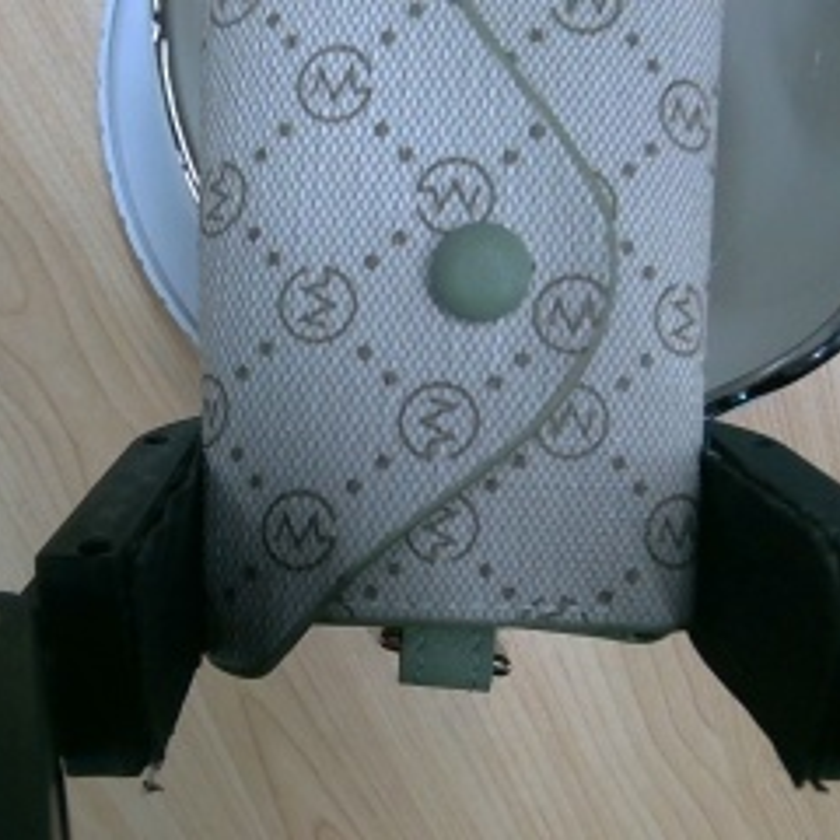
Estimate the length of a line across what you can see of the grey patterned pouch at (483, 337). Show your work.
Physical span ≈ 5.4 cm
Edge pixels: (204, 337), (705, 337)
Apparent span = 705 − 204 = 501 px
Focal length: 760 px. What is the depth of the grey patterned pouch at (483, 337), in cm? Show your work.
Depth = focal length × physical span ÷ apparent span = 760 × 5.4 ÷ 501 = 8.2 cm
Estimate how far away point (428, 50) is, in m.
0.08
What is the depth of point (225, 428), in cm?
8.3
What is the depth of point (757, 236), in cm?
13.9
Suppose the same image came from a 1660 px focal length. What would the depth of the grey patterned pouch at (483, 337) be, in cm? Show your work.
Depth = focal length × physical span ÷ apparent span = 1660 × 5.4 ÷ 501 = 17.9 cm
